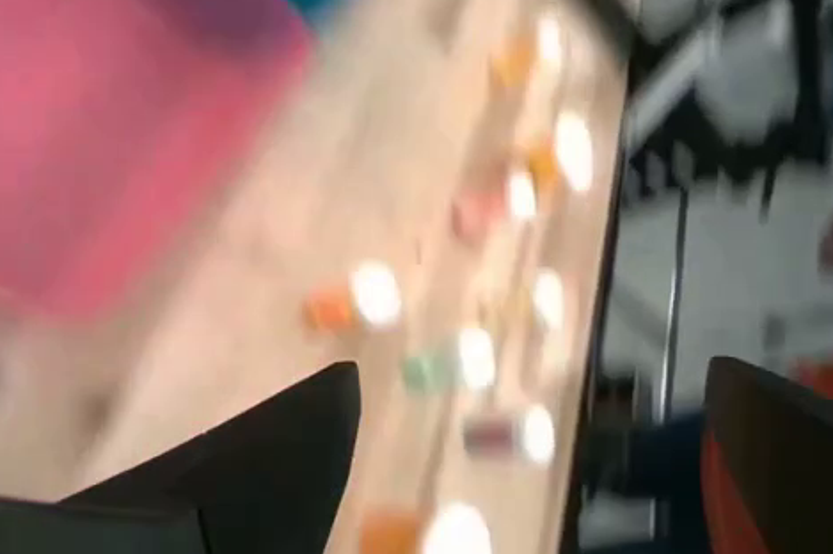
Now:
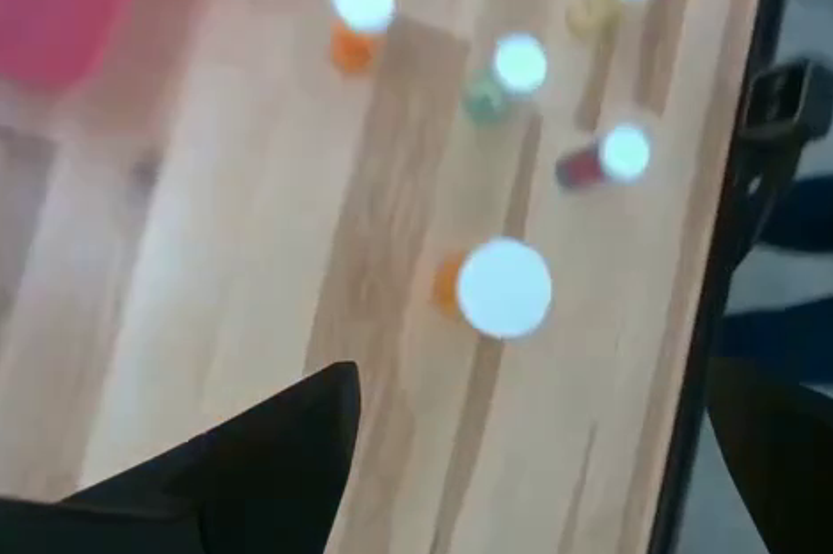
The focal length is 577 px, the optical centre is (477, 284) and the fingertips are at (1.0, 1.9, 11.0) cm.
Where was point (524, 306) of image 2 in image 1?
out of view
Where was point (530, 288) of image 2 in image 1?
[477, 553]
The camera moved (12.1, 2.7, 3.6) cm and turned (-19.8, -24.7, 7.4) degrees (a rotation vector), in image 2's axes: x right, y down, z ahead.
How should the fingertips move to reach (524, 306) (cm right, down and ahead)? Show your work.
In image 1: out of view, so can't triangulate
Depth by eye ≈ 26.4 cm
Right of the camera = (x - centre x) × depth / focal length = (524 - 477) × 26.4 / 577 = 2.2 cm
Down from the camera = (y - centre y) × depth / focal length = (306 - 284) × 26.4 / 577 = 1.0 cm
From the fingertips = (right, down, depth) - fingertips = (2.2, 1.0, 26.4) - (1.0, 1.9, 11.0) = (1.2, -0.9, 15.4) cm
Between the fingers? no
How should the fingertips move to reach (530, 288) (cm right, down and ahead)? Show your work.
In image 1: (477, 553)
Lens distortion: small
With the camera's turn undone = (477, 553) rotated by (19.8, 24.7, -7.4) degrees = (755, 331)
Parallax in x = 755 - 530 = 225 px
Pixels from centre = 755 - 477 = 278 px
Depth = (focal length × move right - pixels from centre × move ahead) / parallax = (577 × 12.1 - 278 × 3.6) / 225 = (6981.7 - 1000.8) / 225 = 5980.9 / 225 = 26.6 cm
Right of the camera = (x - centre x) × depth / focal length = (530 - 477) × 26.6 / 577 = 2.4 cm
Down from the camera = (y - centre y) × depth / focal length = (288 - 284) × 26.6 / 577 = 0.2 cm
From the fingertips = (right, down, depth) - fingertips = (2.4, 0.2, 26.6) - (1.0, 1.9, 11.0) = (1.4, -1.7, 15.6) cm
Between the fingers? no
